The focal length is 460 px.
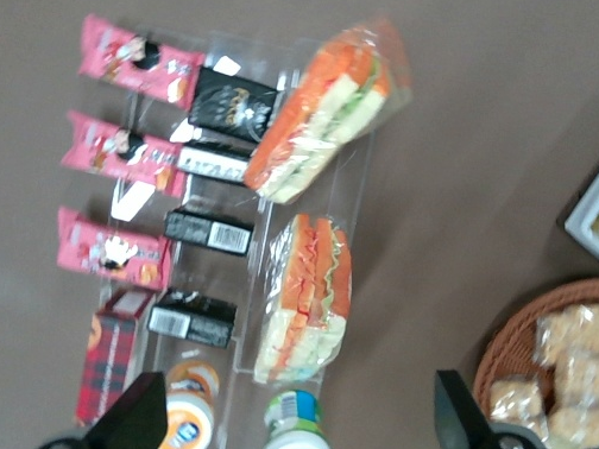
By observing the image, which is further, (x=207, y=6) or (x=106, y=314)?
(x=207, y=6)

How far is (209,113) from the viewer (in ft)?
1.304

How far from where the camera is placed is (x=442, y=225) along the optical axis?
548 millimetres

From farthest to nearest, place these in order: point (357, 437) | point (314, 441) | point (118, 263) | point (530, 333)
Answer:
point (357, 437) → point (530, 333) → point (118, 263) → point (314, 441)

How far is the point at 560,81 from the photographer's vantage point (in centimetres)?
52.2

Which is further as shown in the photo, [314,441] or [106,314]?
[106,314]

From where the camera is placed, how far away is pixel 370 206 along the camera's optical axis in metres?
0.541

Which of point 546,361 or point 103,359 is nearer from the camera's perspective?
point 103,359

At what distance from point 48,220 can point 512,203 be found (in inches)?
21.43

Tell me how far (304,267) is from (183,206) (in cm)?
23.4

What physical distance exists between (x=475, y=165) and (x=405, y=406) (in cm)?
32.2

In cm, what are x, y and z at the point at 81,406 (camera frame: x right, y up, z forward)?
(-20.6, -17.3, 45.0)

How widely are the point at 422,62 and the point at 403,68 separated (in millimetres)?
24

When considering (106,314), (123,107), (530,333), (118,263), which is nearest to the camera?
(106,314)

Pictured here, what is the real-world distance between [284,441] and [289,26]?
0.412m

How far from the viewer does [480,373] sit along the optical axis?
0.531 meters

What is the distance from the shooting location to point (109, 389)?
44.8cm

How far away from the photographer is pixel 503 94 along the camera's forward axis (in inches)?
20.59

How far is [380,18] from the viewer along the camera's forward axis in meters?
0.504

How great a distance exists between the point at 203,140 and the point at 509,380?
0.455 metres

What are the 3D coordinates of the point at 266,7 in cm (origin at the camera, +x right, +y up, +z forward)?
(-3.5, 23.7, 49.8)

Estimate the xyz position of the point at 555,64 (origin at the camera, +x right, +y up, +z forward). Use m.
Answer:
(0.305, 0.191, 0.519)

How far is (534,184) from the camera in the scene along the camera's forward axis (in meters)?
0.543
